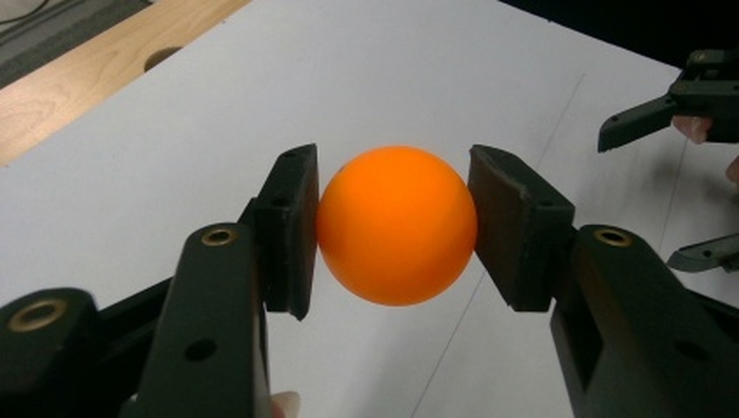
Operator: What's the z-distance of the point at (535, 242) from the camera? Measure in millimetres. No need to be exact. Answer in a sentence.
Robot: The camera is separated from the point at (535, 242) by 82 mm.
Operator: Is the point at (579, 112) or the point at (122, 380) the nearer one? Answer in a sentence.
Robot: Comparing the point at (579, 112) and the point at (122, 380), the smaller distance from the camera belongs to the point at (122, 380).
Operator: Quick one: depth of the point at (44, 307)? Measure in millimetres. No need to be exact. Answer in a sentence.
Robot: The distance between the camera and the point at (44, 307) comes out to 60 mm.
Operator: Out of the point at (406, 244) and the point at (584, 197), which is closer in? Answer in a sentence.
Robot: Weighing the point at (406, 244) against the point at (584, 197) for camera distance, the nearer is the point at (406, 244).
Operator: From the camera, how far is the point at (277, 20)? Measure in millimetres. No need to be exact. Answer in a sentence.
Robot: Along the camera's viewing axis, the point at (277, 20) is 356 mm out.
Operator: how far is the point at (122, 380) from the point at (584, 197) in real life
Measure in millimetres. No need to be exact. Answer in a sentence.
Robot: The distance separating the point at (584, 197) and the point at (122, 380) is roughly 286 mm.
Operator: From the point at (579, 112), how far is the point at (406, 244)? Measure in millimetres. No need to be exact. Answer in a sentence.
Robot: Measured point to point, the point at (579, 112) and the point at (406, 244) are 292 mm apart.
